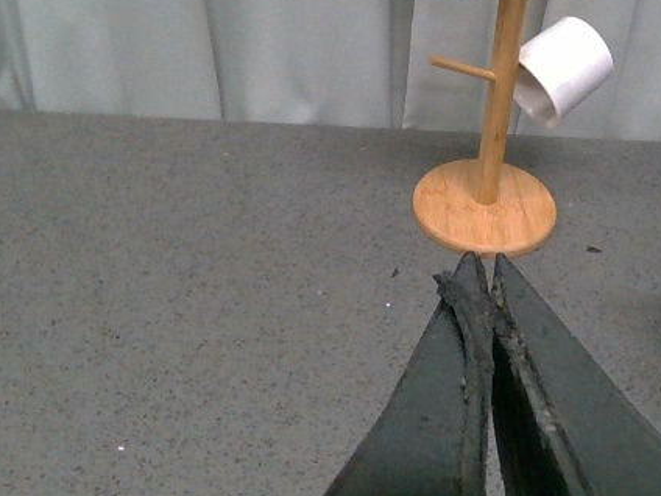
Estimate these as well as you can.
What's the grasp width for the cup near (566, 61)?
about 6.5 centimetres
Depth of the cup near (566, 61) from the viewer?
about 49.2 centimetres
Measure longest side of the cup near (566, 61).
about 9.3 centimetres
